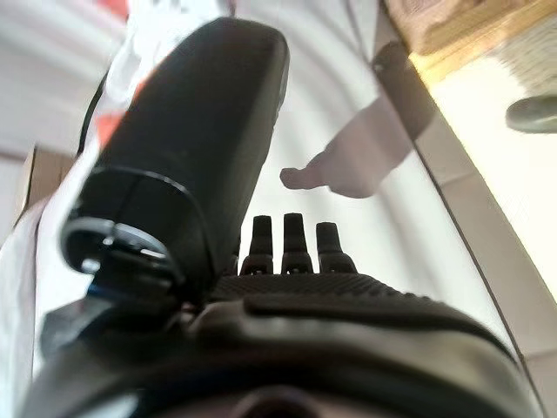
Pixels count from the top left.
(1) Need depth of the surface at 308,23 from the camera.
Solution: About 40.7 cm
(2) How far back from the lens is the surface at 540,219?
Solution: About 47.8 cm
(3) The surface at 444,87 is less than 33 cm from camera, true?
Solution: No
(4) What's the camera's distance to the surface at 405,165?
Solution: About 33.3 cm
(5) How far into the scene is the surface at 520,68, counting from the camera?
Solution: About 53.2 cm
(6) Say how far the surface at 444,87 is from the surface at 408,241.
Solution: About 53.7 cm
